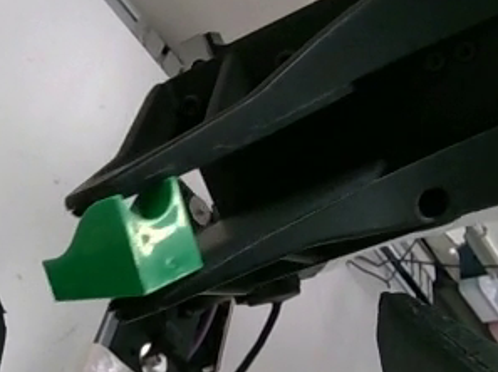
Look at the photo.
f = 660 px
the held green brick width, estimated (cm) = 1.9
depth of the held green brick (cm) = 12.1
